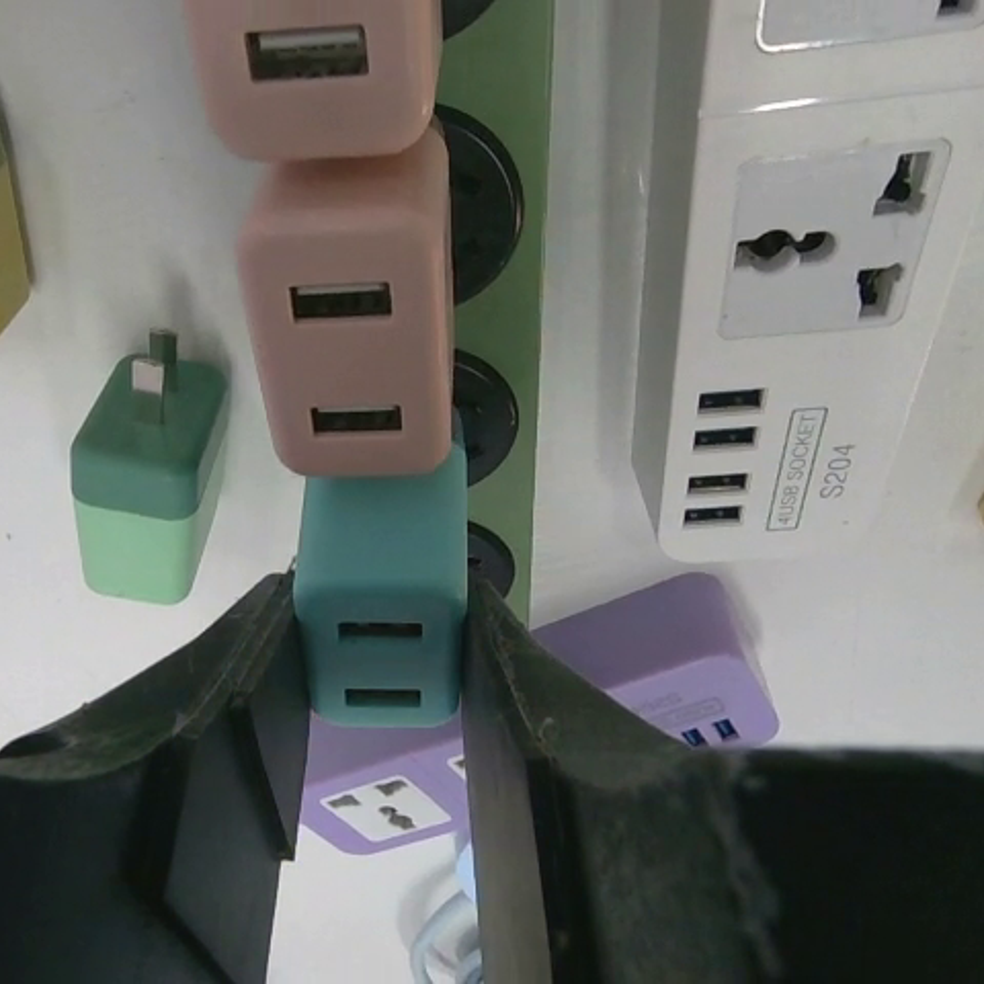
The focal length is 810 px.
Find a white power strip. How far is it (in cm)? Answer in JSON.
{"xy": [823, 162], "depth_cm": 13.0}
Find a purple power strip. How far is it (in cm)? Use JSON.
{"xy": [663, 650], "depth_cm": 22.1}
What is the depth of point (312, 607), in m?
0.12
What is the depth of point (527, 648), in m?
0.10
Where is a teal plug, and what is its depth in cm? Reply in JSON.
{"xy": [144, 456], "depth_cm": 16.6}
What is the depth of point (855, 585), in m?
0.24
